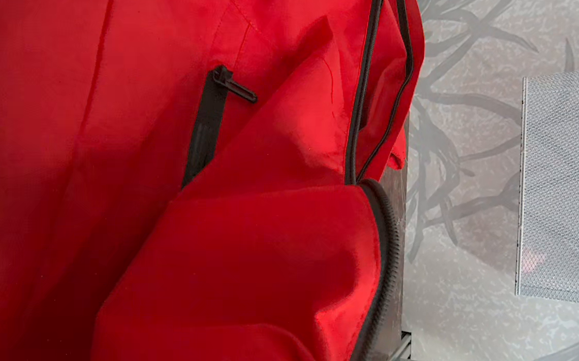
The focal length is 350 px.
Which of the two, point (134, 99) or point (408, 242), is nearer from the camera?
point (134, 99)

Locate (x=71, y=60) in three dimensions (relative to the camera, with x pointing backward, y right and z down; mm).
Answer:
(-116, -66, -34)

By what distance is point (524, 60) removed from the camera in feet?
2.186

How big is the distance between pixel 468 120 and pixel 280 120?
0.633 meters

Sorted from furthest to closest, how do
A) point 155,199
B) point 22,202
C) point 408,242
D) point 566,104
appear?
point 408,242
point 566,104
point 155,199
point 22,202

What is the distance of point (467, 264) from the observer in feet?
2.230

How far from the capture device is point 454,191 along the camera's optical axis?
709 millimetres

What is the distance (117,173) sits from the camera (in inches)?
5.59

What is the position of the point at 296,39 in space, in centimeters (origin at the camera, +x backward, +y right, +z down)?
(-26.1, 0.6, -9.4)

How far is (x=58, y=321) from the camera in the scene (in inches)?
4.83

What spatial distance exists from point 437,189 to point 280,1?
604mm

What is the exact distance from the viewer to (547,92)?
60.2 cm

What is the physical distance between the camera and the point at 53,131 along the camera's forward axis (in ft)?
0.366

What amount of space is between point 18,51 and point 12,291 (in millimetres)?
63

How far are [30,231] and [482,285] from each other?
0.748 metres

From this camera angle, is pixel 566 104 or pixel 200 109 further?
pixel 566 104

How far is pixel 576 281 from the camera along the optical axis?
1.821 ft

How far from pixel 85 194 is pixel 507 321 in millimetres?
754

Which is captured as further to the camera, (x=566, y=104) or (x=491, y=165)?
(x=491, y=165)

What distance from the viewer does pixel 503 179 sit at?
2.174 ft

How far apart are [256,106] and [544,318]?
2.234 ft

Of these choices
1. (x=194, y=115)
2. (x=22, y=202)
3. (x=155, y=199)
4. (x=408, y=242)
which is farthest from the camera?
(x=408, y=242)

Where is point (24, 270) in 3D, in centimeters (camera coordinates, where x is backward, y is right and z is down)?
(-10.9, -7.8, 2.6)
